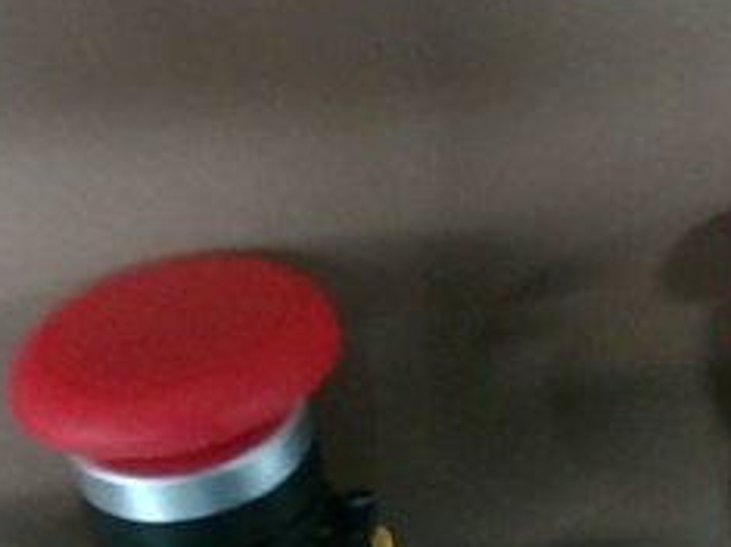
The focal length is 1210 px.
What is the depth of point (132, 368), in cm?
13.6
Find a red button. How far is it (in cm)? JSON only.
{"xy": [172, 365], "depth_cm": 13.5}
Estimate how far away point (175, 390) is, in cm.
13.2
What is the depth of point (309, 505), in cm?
14.4
